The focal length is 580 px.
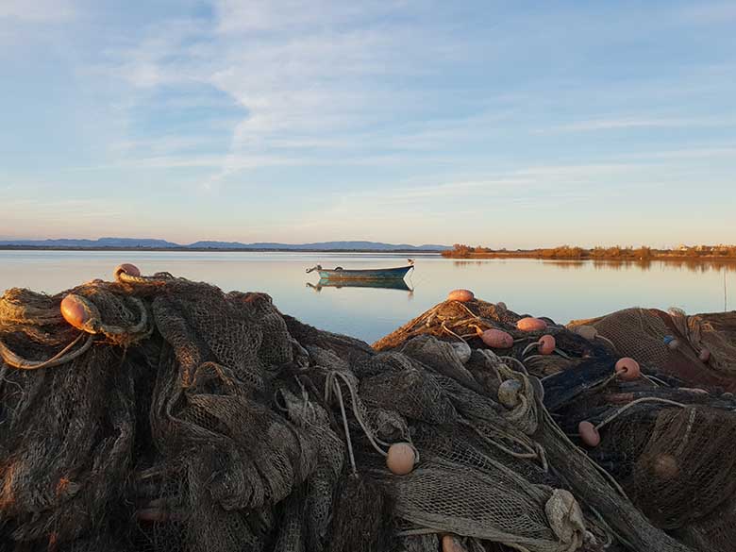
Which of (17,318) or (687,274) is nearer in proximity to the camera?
(17,318)

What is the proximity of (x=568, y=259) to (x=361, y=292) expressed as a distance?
1584 inches

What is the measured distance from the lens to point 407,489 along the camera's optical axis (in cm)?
227

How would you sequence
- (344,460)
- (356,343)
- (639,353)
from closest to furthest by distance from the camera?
(344,460) < (356,343) < (639,353)

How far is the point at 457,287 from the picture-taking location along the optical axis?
2739cm

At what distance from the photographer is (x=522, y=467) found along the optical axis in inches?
99.7

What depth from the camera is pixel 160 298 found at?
257cm

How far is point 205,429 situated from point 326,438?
0.47 m

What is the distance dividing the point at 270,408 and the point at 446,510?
80 centimetres

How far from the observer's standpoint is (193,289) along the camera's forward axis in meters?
2.68

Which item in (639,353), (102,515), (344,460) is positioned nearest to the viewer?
(102,515)

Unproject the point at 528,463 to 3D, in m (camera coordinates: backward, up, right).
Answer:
(-2.56, -0.83, 0.71)

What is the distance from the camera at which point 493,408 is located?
271 cm

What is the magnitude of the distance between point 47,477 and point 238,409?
647mm

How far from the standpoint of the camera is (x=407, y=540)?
7.20 ft

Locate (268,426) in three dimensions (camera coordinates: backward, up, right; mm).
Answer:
(-2154, -555, -368)

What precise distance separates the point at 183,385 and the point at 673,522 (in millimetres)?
2371

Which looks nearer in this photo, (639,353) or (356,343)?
(356,343)

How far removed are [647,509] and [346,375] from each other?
1585mm

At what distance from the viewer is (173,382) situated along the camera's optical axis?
2.33 metres

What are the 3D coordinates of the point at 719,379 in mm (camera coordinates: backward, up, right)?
(-4844, -863, 2923)

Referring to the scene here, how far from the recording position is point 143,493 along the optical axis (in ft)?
6.76
